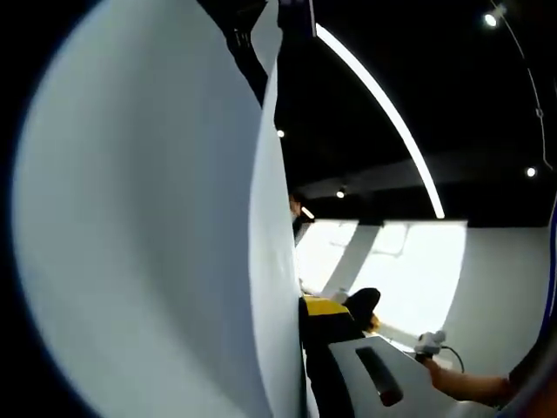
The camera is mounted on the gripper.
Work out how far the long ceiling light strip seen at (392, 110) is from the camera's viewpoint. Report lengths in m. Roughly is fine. 1.4
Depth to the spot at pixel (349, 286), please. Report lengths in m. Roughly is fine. 2.9
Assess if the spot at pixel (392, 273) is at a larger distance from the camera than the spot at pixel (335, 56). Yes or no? Yes
